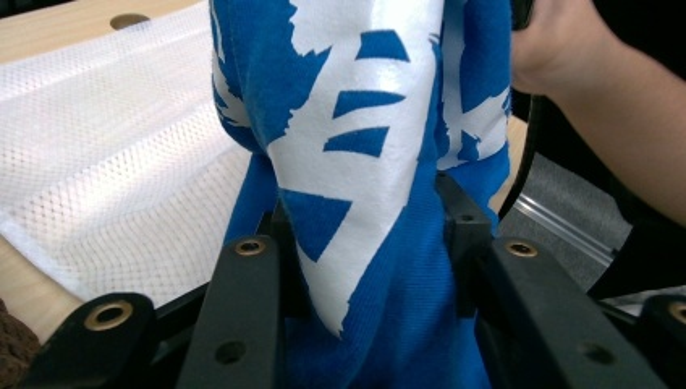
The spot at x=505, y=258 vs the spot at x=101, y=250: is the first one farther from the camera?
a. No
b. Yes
a.
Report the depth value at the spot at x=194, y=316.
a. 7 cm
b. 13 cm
a.
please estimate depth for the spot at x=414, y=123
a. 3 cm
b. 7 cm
b.
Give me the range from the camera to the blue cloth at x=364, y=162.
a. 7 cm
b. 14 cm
a.
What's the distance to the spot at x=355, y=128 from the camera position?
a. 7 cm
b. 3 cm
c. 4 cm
a.
